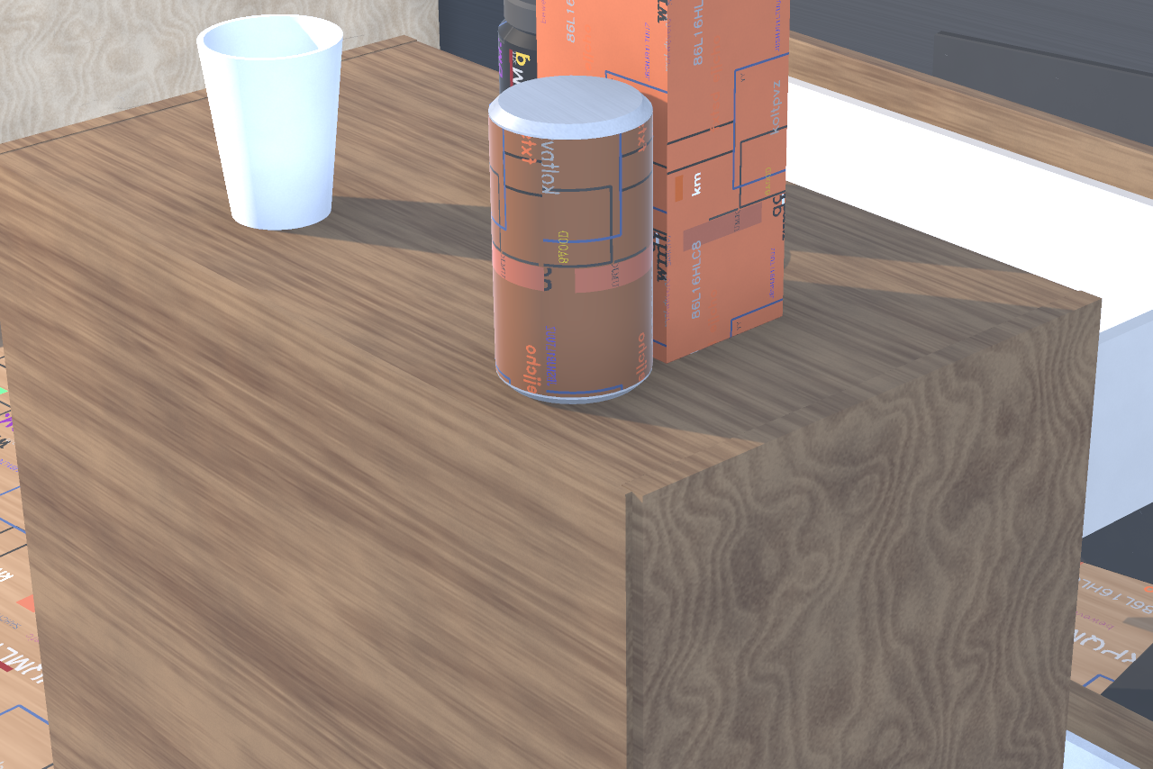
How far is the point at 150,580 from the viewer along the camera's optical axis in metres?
1.330

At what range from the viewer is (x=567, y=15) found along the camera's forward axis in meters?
1.077

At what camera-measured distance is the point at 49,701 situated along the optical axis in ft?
4.841

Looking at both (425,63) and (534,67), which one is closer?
(534,67)

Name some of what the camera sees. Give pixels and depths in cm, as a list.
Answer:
- cup (275, 114): 120.6 cm

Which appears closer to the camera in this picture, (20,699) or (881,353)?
(881,353)

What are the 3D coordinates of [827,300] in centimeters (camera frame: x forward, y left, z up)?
(115.6, -11.2, 3.8)

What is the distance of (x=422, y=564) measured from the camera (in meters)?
1.123

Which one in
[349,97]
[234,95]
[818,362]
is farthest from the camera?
[349,97]

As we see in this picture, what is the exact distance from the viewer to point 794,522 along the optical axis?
106.0 cm

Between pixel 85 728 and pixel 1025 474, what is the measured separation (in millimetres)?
578

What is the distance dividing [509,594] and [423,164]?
314 millimetres

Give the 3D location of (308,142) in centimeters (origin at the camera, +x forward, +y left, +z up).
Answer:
(122.0, 12.6, 11.4)

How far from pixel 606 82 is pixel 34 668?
0.805 metres

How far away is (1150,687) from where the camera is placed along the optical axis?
1.645 m

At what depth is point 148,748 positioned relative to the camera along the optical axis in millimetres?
1393

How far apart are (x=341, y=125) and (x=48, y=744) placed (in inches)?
19.19

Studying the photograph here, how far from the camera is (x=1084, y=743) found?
1.404 m
